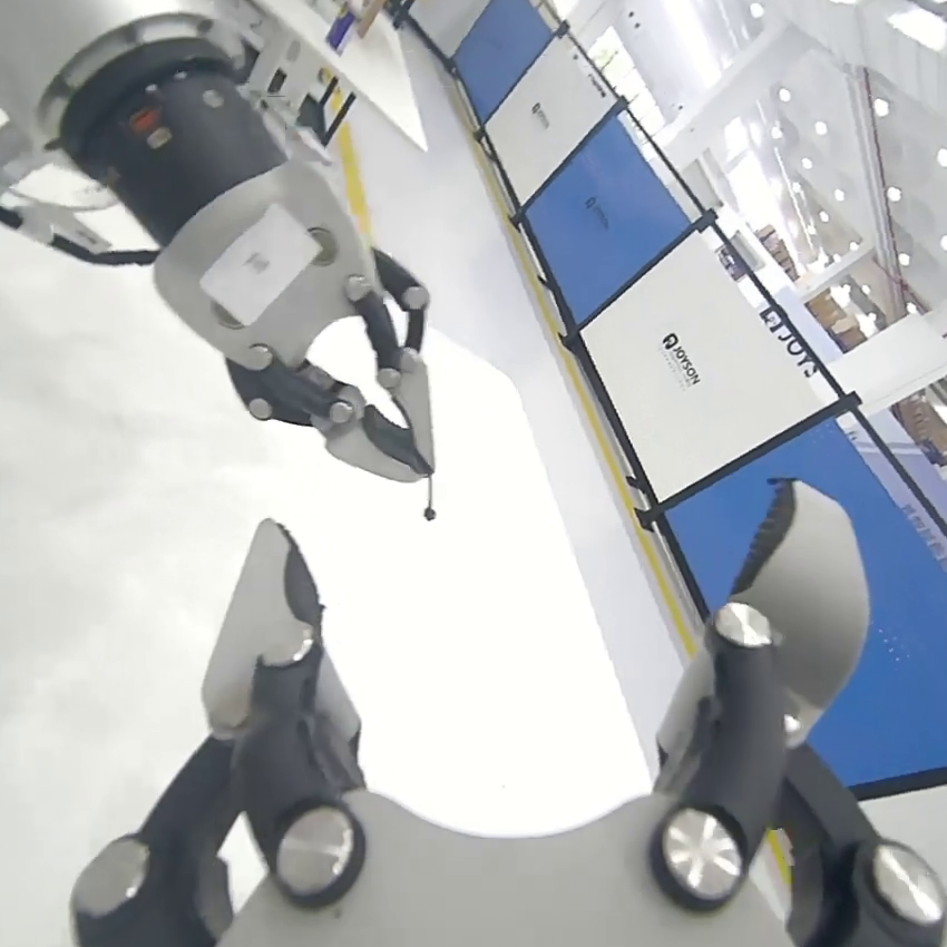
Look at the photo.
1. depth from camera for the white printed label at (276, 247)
~16.9 cm
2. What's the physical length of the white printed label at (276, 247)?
~4.0 cm
